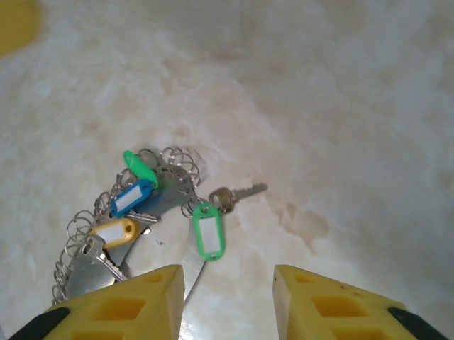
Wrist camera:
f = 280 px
<question>Suppose the tiny silver key located at (92, 249) is centered in the frame; which way should the camera turn to center the green tag located at (207, 221) instead, right or left? Return JSON.</question>
<answer>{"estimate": "right"}</answer>
<question>If a robot asked for the rightmost of the tiny silver key located at (92, 249) and the green tag located at (207, 221) picked the tiny silver key located at (92, 249), did it make a mistake? Return JSON.</question>
<answer>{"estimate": "yes"}</answer>
